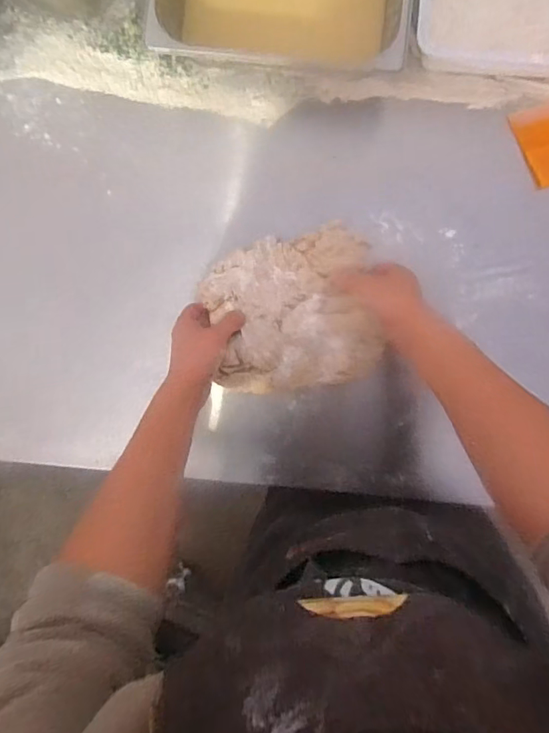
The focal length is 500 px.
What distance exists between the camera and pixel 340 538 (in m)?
0.594

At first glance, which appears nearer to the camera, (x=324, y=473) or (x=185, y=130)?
(x=185, y=130)

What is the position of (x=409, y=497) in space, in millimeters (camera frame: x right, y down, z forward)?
(187, 171, 710)

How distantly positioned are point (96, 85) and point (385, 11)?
1.372ft

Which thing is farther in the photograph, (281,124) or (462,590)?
(281,124)

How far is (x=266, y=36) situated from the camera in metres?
0.642

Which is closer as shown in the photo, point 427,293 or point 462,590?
point 462,590

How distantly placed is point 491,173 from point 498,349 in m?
0.246

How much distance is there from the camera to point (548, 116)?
62.7 cm

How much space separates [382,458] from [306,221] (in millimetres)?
352

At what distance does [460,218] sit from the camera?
66.0 cm

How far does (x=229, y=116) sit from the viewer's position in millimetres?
658

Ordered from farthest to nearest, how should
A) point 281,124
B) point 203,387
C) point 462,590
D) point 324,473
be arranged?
1. point 324,473
2. point 281,124
3. point 203,387
4. point 462,590

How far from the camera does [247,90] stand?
25.78 inches

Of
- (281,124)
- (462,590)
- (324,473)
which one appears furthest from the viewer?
(324,473)

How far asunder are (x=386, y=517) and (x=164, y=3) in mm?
705

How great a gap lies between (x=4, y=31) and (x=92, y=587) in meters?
0.740

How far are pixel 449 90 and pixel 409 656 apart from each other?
0.655 meters

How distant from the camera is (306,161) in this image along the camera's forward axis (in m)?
0.670

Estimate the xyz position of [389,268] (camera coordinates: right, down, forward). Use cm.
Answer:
(14.9, -12.9, 62.1)

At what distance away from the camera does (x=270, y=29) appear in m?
0.642

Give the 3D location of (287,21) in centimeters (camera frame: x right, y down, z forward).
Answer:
(1.9, -49.1, 63.9)

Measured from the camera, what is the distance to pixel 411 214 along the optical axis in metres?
0.660
